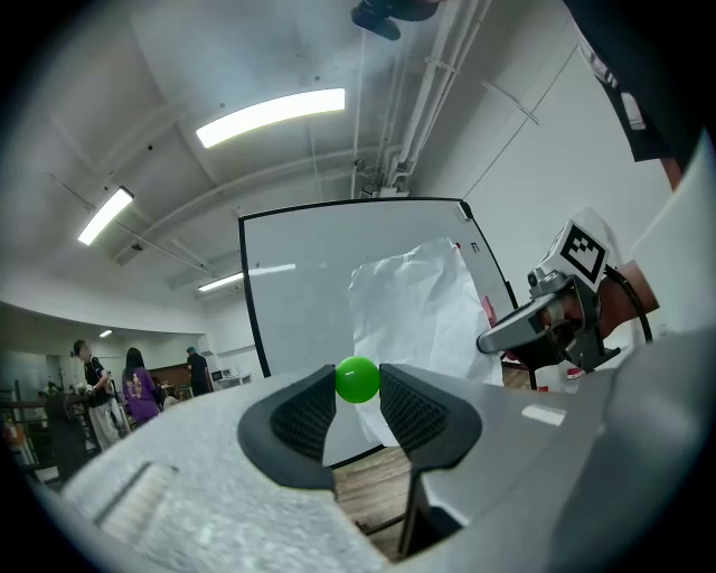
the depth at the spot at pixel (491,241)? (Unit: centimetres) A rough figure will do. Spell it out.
one hundred sixty-one centimetres
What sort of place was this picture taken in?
A large indoor workspace or lab
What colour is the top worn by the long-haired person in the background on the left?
Purple
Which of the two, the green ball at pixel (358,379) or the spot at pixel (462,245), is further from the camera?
the spot at pixel (462,245)
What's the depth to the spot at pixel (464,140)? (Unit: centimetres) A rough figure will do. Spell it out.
one hundred thirty-eight centimetres
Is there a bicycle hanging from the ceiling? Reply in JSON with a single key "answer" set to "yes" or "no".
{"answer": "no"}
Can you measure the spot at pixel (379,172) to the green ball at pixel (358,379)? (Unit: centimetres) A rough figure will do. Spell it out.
two hundred ninety-eight centimetres
